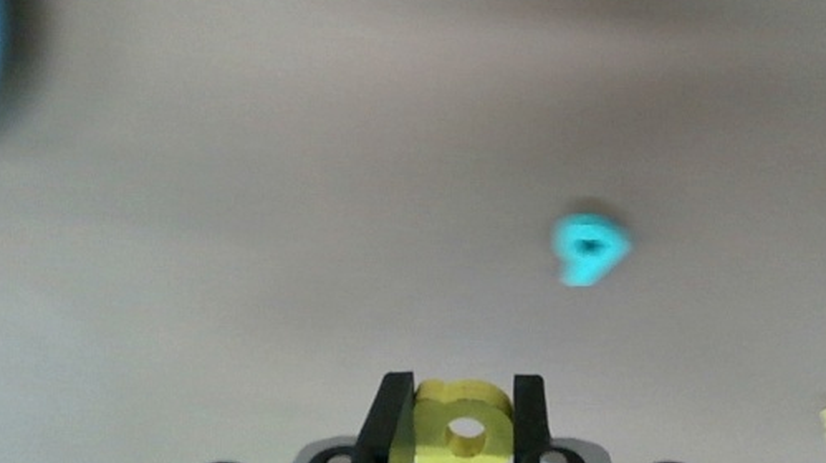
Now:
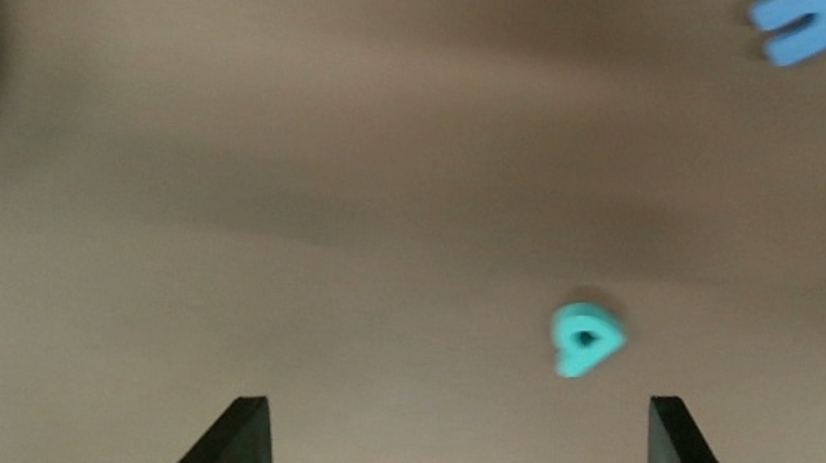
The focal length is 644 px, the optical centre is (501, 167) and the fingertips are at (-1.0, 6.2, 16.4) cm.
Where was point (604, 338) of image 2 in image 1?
[608, 245]
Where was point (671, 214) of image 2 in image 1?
[659, 119]
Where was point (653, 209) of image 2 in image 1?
[640, 116]
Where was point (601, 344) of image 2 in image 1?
[606, 252]
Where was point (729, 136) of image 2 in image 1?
[701, 38]
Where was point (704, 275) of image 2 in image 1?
[699, 177]
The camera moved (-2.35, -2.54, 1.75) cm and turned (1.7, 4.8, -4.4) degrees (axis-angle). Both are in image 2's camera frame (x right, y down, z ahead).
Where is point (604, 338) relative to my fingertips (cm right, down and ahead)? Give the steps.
Match in image 1: (608, 245)
Lens distortion: small
Without the rotation = (608, 245) rotated by (-1.7, -4.8, 4.4) degrees = (547, 269)
Parallax in y = 269 - 338 = -69 px
Pixels from centre = 269 - 167 = 102 px
Depth = (focal length * move down - pixels from centre * move ahead) / parallax = (644 * (-2.54) - 102 * 1.75) / (-69) = (-1635.76 - 178.5) / (-69) = -1814.26 / (-69) = 26.3 cm
Right of the camera = (x - centre x) * depth / focal length = (604 - 501) * 26.3 / 644 = 4.2 cm
Down from the camera = (y - centre y) * depth / focal length = (338 - 167) * 26.3 / 644 = 7.0 cm
Offset = (right, down, depth) - fingertips = (4.2, 7.0, 26.3) - (-1.0, 6.2, 16.4) = (5.2, 0.8, 9.9) cm
Between the fingers? no
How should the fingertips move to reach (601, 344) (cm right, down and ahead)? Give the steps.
Match in image 1: (606, 252)
Lens distortion: small
Without the rotation = (606, 252) rotated by (-1.7, -4.8, 4.4) degrees = (544, 276)
Parallax in y = 276 - 344 = -68 px
Pixels from centre = 276 - 167 = 109 px
Depth = (focal length * move down - pixels from centre * move ahead) / parallax = (644 * (-2.54) - 109 * 1.75) / (-68) = (-1635.76 - 190.75) / (-68) = -1826.51 / (-68) = 26.9 cm
Right of the camera = (x - centre x) * depth / focal length = (601 - 501) * 26.9 / 644 = 4.2 cm
Down from the camera = (y - centre y) * depth / focal length = (344 - 167) * 26.9 / 644 = 7.4 cm
Offset = (right, down, depth) - fingertips = (4.2, 7.4, 26.9) - (-1.0, 6.2, 16.4) = (5.2, 1.2, 10.5) cm
Between the fingers? no
